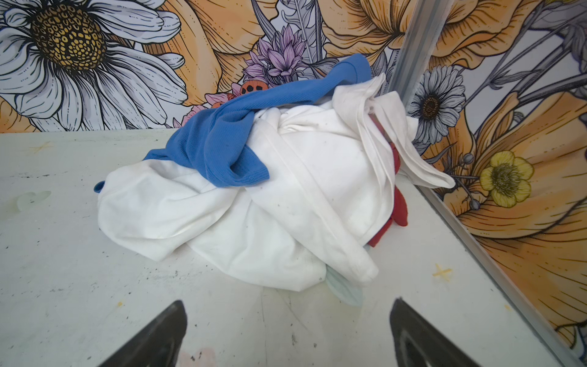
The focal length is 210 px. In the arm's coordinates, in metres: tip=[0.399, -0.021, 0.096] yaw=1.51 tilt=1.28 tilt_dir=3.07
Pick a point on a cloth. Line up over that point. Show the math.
Cloth: at (206, 147)
Going straight down, the gripper lands at: (283, 356)
Error right in the image ~ -0.069 m
Error up in the image ~ 0.122 m
Image right, in the arm's axes = (cos(yaw), sin(yaw)) = (cos(1.51), sin(1.51)) = (0.061, 0.998)
Image up, in the arm's axes = (-sin(yaw), cos(yaw)) = (-0.998, 0.061)
Move = error right * image right + error up * image up = -0.069 * (0.061, 0.998) + 0.122 * (-0.998, 0.061) = (-0.126, -0.061) m
Goal = tip + move = (0.399, -0.021) + (-0.126, -0.061) = (0.273, -0.082) m
Length of the move = sqrt((-0.126)**2 + (-0.061)**2) = 0.140 m
Lined up to begin with (within 0.02 m)? 0.140 >= 0.02, so no
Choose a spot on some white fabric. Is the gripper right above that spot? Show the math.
White fabric: at (290, 224)
Going straight down, the gripper lands at: (283, 356)
Error right in the image ~ 0.005 m
Error up in the image ~ 0.076 m
Image right, in the arm's axes = (cos(yaw), sin(yaw)) = (cos(1.51), sin(1.51)) = (0.061, 0.998)
Image up, in the arm's axes = (-sin(yaw), cos(yaw)) = (-0.998, 0.061)
Move = error right * image right + error up * image up = 0.005 * (0.061, 0.998) + 0.076 * (-0.998, 0.061) = (-0.076, 0.010) m
Goal = tip + move = (0.399, -0.021) + (-0.076, 0.010) = (0.323, -0.011) m
Length of the move = sqrt((-0.076)**2 + 0.010**2) = 0.077 m
Lined up (within 0.02 m)? 0.077 >= 0.02, so no
